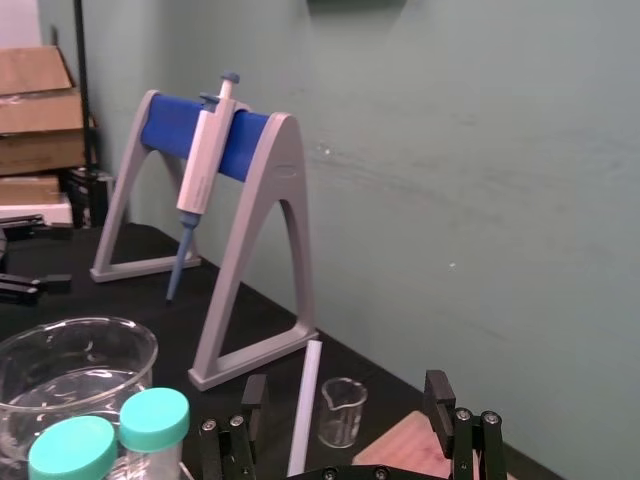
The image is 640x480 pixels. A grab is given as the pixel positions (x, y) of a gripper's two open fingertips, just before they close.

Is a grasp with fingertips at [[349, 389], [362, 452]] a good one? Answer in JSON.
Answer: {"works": true}

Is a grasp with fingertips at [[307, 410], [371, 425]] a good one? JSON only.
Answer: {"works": true}

